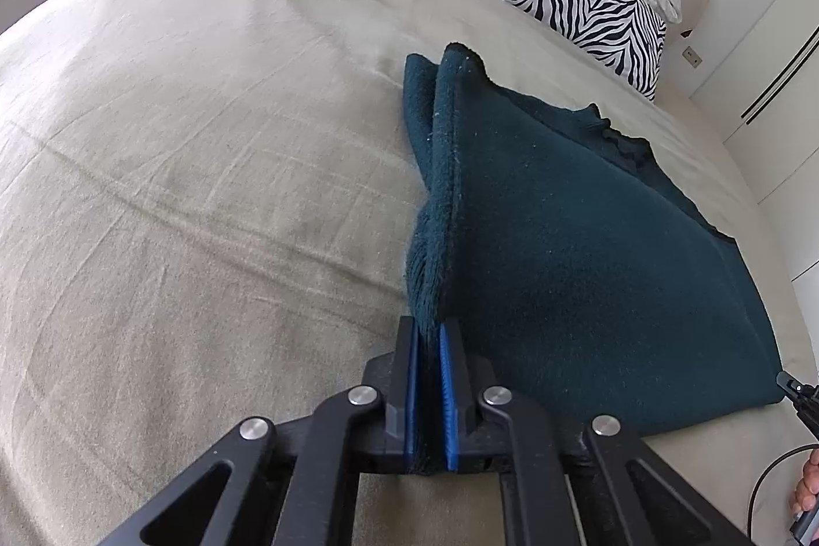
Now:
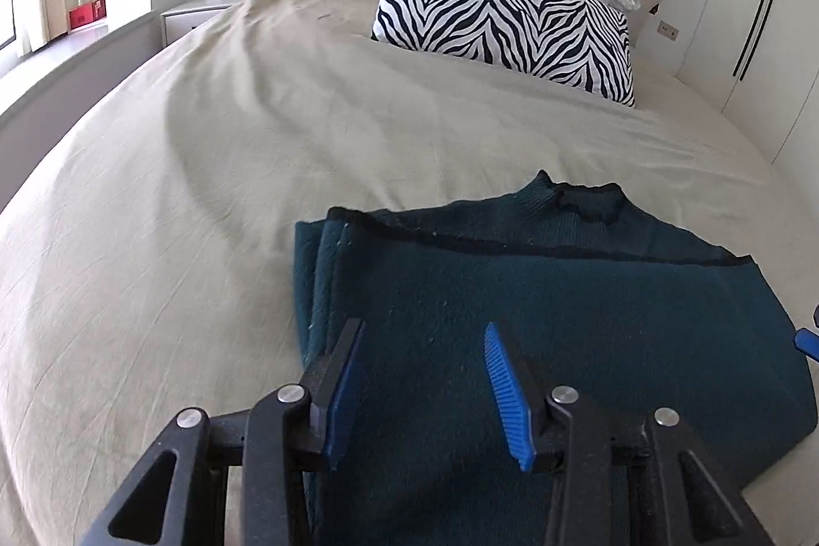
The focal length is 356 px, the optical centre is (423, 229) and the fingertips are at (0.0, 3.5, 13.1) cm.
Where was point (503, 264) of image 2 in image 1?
[570, 151]
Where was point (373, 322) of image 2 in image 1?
[482, 136]
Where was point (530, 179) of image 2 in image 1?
[583, 107]
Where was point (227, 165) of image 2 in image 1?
[324, 3]
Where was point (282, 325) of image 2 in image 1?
[390, 129]
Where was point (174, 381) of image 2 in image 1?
[266, 144]
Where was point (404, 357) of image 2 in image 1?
[508, 171]
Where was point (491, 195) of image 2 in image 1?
[555, 105]
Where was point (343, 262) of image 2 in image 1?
[463, 84]
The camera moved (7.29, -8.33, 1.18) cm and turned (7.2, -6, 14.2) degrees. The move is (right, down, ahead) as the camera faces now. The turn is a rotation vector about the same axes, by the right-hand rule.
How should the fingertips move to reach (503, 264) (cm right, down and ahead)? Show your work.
In image 1: (570, 151)
Lens distortion: too large to triangulate
Depth by eye ≈ 24.6 cm
Right of the camera = (x − centre x) × depth ÷ focal length = (503 − 423) × 24.6 ÷ 356 = 5.5 cm
Down from the camera = (y − centre y) × depth ÷ focal length = (264 − 229) × 24.6 ÷ 356 = 2.4 cm
From the fingertips = (right, down, depth) − fingertips = (5.5, 2.4, 24.6) − (0.0, 3.5, 13.1) = (5.5, -1.1, 11.5) cm
Between the fingers? no
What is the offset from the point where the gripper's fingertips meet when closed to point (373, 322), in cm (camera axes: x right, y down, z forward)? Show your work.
In image 1: (482, 136)
Lens distortion: small
Corrected for the turn = (482, 136) rotated by (-7.2, 6, -14.2) degrees = (499, 165)
Parallax in y = 165 − 322 = -157 px
Pixels from centre = 165 − 229 = -64 px
Depth = (focal length × move down − pixels from centre × move ahead) ÷ parallax = (356 × (-8.33) − (-64) × 1.18) ÷ (-157) = (-2965.48 − (-75.52)) ÷ (-157) = -2889.96 ÷ (-157) = 18.4 cm
Right of the camera ≈ -2.7 cm
Down from the camera ≈ 5.0 cm
From the fingertips = (right, down, depth) − fingertips = (-2.7, 5.0, 18.4) − (0.0, 3.5, 13.1) = (-2.7, 1.5, 5.3) cm
Between the fingers? no
